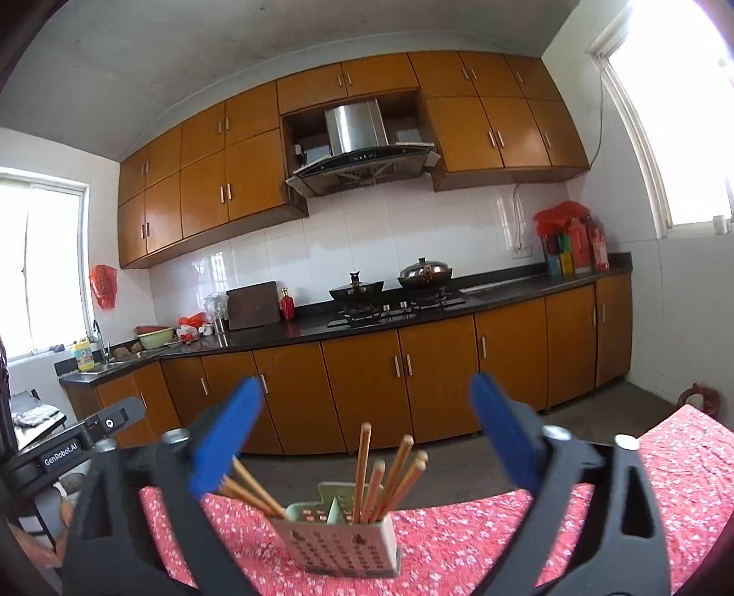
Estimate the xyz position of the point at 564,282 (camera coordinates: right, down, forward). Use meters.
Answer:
(1.075, -0.086, 1.263)

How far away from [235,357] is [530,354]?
1562 millimetres

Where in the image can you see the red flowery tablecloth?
(501, 539)

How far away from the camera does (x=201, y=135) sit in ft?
4.93

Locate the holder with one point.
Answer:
(342, 543)

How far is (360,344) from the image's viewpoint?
4.368ft

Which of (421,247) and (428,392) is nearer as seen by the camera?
(428,392)

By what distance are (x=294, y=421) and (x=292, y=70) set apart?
228.5cm

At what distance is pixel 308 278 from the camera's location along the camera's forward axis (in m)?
1.90

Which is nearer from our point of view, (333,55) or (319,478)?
(319,478)

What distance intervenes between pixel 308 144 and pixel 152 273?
5.832 feet

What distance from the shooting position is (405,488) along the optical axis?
17.1cm

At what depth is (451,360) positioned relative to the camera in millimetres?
1309

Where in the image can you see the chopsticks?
(362, 471)

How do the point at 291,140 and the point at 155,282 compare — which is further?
the point at 155,282

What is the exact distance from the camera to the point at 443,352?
1308 mm

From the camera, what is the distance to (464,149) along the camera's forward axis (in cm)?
140.4

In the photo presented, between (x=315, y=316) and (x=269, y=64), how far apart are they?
76.03 inches

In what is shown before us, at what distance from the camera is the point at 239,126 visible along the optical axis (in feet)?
4.86

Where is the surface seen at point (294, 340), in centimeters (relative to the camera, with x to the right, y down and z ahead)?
(-35.3, 21.1, 135.5)
